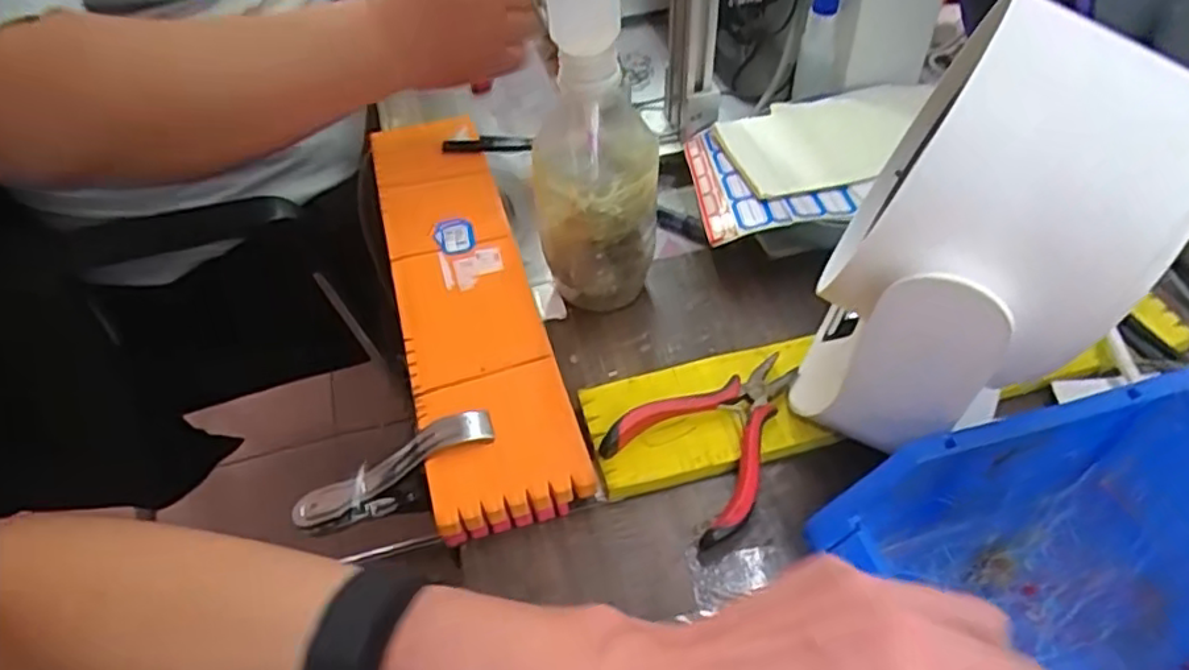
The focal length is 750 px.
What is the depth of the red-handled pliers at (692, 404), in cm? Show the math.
Opposite edges: (598, 456), (797, 369)
Physical size across the line of sight ~ 11.5 cm
Size in pixels = sqrt((797 - 598)**2 + (456 - 369)**2) = 217 px
Distance from the camera = focal length * physical size / size in pixels = 750 * 11.5 / 217 = 39.7 cm
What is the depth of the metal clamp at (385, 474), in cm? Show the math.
Opposite edges: (298, 528), (490, 419)
Physical size across the line of sight ~ 12.0 cm
Size in pixels = sqrt((490 - 298)**2 + (528 - 419)**2) = 221 px
Distance from the camera = focal length * physical size / size in pixels = 750 * 12.0 / 221 = 40.7 cm
